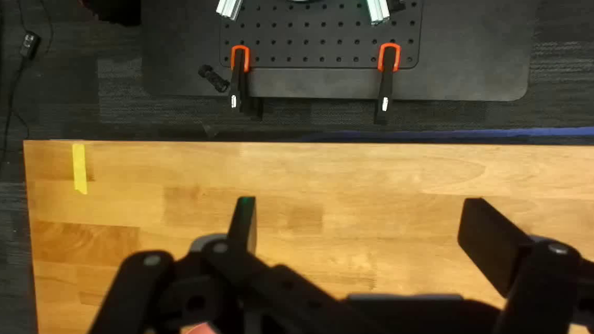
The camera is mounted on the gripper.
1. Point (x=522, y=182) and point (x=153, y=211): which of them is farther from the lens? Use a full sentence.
Between point (x=522, y=182) and point (x=153, y=211), the one lying at greater depth is point (x=153, y=211).
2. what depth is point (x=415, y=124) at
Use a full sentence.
From the lens, point (x=415, y=124) is about 1.40m away.
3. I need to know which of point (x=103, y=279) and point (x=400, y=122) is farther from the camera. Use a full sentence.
Of point (x=103, y=279) and point (x=400, y=122), the more distant from the viewpoint is point (x=400, y=122).
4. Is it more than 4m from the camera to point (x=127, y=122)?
no
